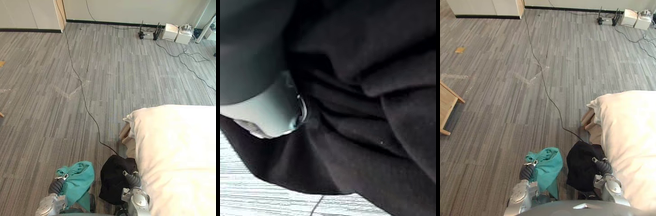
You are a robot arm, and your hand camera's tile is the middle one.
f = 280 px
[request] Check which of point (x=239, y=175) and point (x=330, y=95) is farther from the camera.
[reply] Point (x=239, y=175)
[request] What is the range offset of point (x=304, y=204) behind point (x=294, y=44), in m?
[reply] Roughly 0.853 m
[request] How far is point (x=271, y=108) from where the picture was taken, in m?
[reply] Roughly 0.086 m
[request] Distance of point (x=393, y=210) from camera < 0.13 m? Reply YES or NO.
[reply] YES
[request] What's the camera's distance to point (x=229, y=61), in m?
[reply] Roughly 0.066 m
